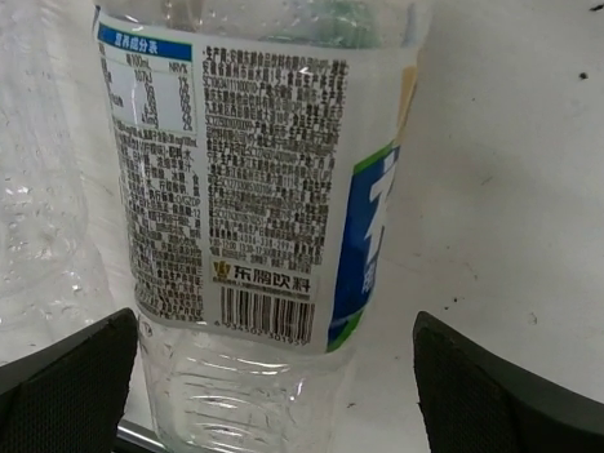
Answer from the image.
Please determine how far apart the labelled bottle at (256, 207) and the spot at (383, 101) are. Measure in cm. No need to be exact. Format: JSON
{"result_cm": 3}
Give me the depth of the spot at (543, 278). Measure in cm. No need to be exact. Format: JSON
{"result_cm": 17}
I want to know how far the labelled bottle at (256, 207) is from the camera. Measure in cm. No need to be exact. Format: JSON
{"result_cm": 10}
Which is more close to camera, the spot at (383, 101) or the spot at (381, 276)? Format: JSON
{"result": "spot at (383, 101)"}
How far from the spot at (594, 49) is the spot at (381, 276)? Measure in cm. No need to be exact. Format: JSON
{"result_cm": 9}
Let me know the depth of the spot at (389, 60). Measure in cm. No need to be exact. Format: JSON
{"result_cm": 9}
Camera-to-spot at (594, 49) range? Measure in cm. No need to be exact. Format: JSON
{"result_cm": 13}
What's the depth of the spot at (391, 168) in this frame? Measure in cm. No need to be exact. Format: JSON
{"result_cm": 11}
